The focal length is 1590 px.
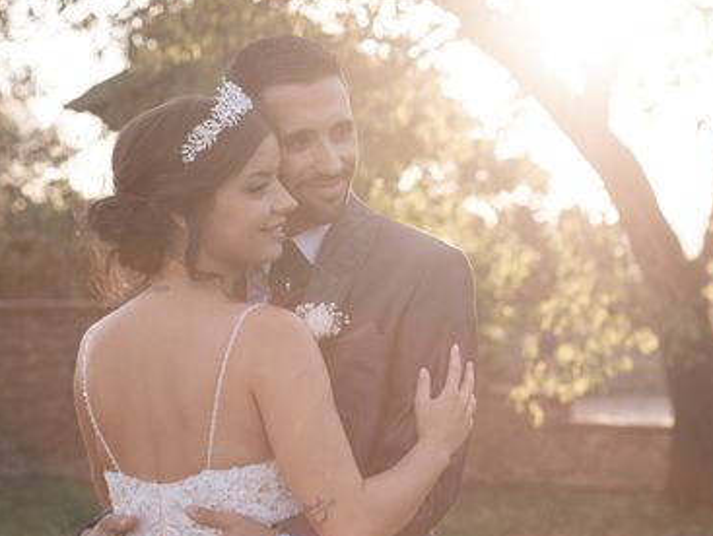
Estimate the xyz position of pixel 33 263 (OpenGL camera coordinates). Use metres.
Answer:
(-5.40, 0.08, -27.07)

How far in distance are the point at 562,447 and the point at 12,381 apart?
6.92 m

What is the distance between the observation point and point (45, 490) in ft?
59.7

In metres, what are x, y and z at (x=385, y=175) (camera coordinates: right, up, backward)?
(0.27, 0.84, -14.46)

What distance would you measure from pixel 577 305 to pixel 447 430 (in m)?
14.1

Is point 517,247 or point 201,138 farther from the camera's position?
point 517,247

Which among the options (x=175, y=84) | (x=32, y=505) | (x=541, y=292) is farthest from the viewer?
(x=541, y=292)

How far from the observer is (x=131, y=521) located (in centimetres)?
337

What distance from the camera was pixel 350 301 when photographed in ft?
11.4

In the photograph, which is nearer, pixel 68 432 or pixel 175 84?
pixel 175 84

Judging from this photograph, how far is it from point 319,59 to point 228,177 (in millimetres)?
609

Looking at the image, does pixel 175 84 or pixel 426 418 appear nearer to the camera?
pixel 426 418

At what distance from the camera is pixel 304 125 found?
3.70 metres

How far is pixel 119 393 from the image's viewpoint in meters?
3.27

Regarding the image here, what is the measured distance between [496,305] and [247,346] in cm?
1544

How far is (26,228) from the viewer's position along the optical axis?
79.8 ft

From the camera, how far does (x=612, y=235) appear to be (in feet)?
61.2

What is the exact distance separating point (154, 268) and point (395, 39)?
37.7 feet

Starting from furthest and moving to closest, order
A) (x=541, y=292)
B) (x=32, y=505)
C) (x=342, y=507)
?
(x=541, y=292), (x=32, y=505), (x=342, y=507)

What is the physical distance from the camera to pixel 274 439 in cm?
315

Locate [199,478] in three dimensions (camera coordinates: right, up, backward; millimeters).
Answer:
(-321, -431, -3264)

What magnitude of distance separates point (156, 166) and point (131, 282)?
32cm

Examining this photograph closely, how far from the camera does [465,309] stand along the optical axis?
3.48 m
